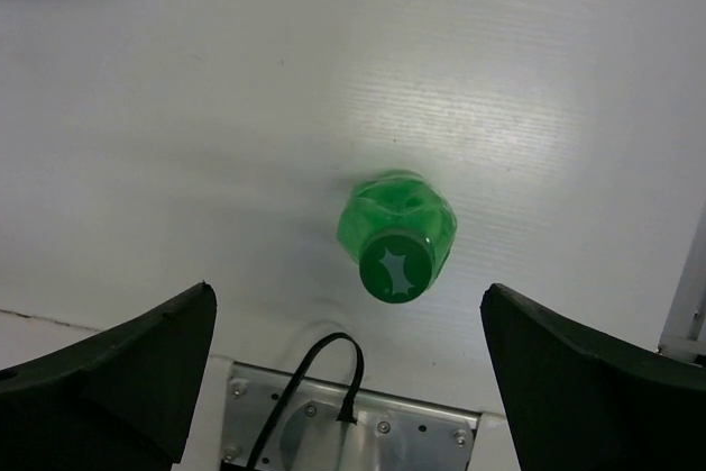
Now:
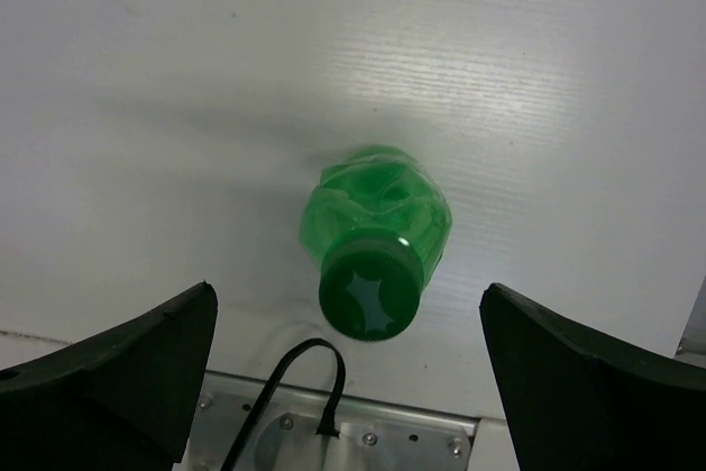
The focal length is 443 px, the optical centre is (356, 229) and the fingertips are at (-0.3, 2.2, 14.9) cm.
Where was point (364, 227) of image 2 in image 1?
[391, 223]
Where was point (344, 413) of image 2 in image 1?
[361, 403]
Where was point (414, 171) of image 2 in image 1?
[428, 186]
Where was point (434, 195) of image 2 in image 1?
[443, 204]
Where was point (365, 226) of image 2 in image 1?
[391, 223]
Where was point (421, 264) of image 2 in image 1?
[433, 252]
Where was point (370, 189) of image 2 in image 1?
[394, 198]
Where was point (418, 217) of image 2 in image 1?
[431, 219]
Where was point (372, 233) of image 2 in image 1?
[397, 225]
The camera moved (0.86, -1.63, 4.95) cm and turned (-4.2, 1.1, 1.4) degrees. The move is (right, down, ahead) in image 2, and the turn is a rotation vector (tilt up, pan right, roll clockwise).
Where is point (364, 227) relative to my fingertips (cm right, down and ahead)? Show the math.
Same point in image 1: (391, 223)
Lens distortion: small
Corrected for the turn = (391, 223) rotated by (4.2, -1.1, -1.4) degrees = (382, 190)
Disparity in y = 190 - 227 = -37 px
Pixels from centre = 190 - 229 = -39 px
Depth = (focal length × move down - pixels from centre × move ahead) / disparity = (443 × (-1.63) - (-39) × 4.95) / (-37) = (-722.09 - (-193.05)) / (-37) = -529.04 / (-37) = 14.3 cm
Right of the camera = (x - centre x) × depth / focal length = (364 - 356) × 14.3 / 443 = 0.3 cm
Down from the camera = (y - centre y) × depth / focal length = (227 - 229) × 14.3 / 443 = -0.1 cm
From the fingertips = (right, down, depth) - fingertips = (0.3, -0.1, 14.3) - (-0.3, 2.2, 14.9) = (0.6, -2.3, -0.6) cm
Is that point where the fingertips would close? no
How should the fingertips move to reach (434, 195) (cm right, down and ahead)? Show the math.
Same point in image 1: (443, 204)
Lens distortion: small
Corrected for the turn = (443, 204) rotated by (4.2, -1.1, -1.4) degrees = (434, 169)
Disparity in y = 169 - 195 = -26 px
Pixels from centre = 169 - 229 = -60 px
Depth = (focal length × move down - pixels from centre × move ahead) / disparity = (443 × (-1.63) - (-60) × 4.95) / (-26) = (-722.09 - (-297)) / (-26) = -425.09 / (-26) = 16.3 cm
Right of the camera = (x - centre x) × depth / focal length = (434 - 356) × 16.3 / 443 = 2.9 cm
Down from the camera = (y - centre y) × depth / focal length = (195 - 229) × 16.3 / 443 = -1.3 cm
From the fingertips = (right, down, depth) - fingertips = (2.9, -1.3, 16.3) - (-0.3, 2.2, 14.9) = (3.2, -3.5, 1.4) cm
Is that point where the fingertips would close? no
